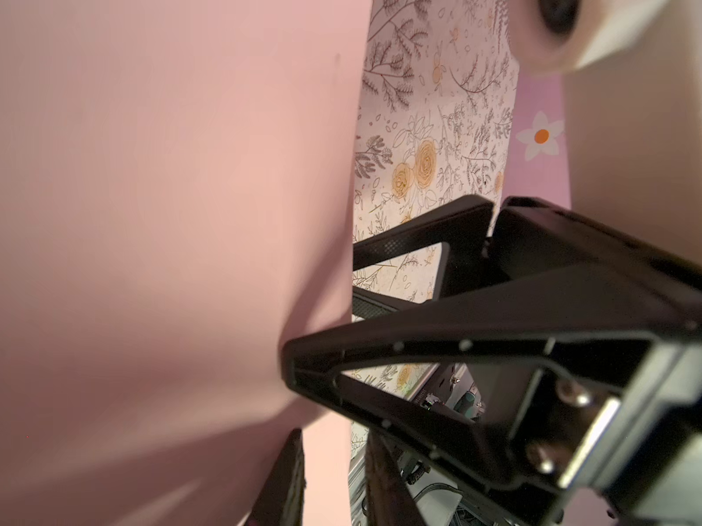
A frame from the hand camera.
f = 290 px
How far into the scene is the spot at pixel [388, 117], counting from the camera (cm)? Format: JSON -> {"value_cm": 21.9}
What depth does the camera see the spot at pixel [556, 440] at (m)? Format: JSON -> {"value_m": 0.073}
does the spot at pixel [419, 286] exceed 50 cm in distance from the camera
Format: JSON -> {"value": false}
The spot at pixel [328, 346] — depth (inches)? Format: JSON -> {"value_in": 2.9}
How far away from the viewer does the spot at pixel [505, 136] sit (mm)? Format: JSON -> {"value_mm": 428}
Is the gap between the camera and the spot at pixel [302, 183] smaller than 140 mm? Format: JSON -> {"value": true}
